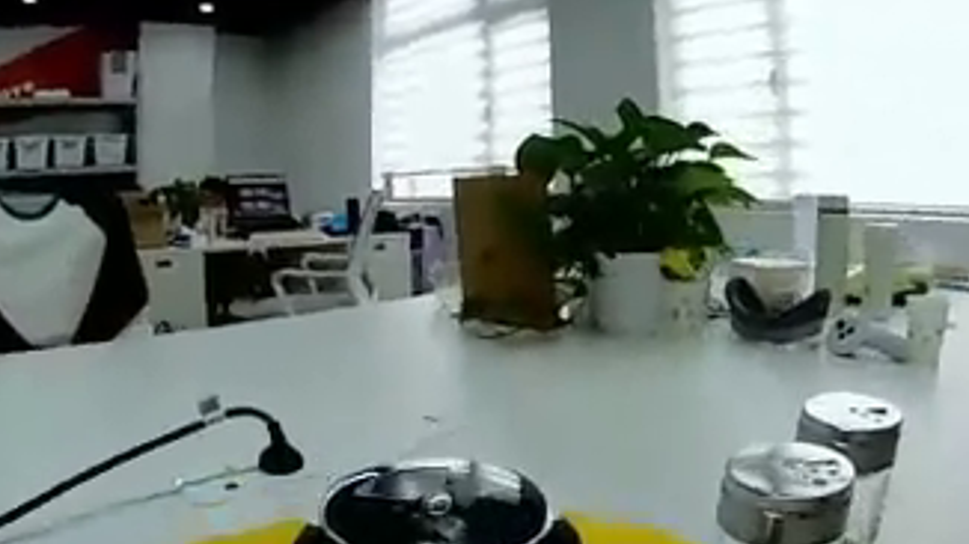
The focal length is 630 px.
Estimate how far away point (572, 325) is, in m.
1.014
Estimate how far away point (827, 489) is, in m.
0.178
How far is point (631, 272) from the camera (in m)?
0.907
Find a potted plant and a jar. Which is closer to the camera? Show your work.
Potted plant: at (637, 194), depth ~ 90.5 cm
Jar: at (783, 491), depth ~ 18.2 cm
Depths: 18.2 < 90.5
Closer: jar
